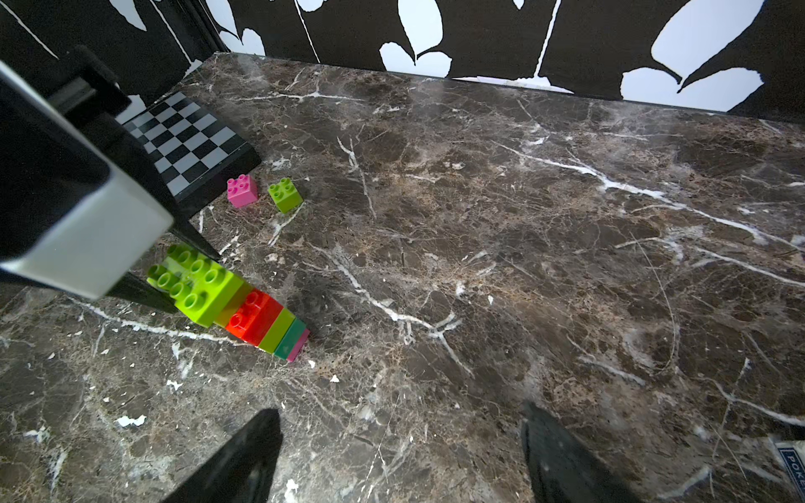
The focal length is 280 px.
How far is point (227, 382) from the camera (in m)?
0.275
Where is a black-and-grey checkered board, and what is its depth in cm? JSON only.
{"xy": [188, 142], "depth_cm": 43.8}
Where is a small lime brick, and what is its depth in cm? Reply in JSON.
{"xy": [283, 193], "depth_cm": 36.5}
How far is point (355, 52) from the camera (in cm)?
55.0
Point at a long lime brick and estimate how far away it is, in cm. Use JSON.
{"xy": [275, 334], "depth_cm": 21.7}
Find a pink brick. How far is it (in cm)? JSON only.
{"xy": [303, 338], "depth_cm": 26.4}
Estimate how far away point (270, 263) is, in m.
0.338
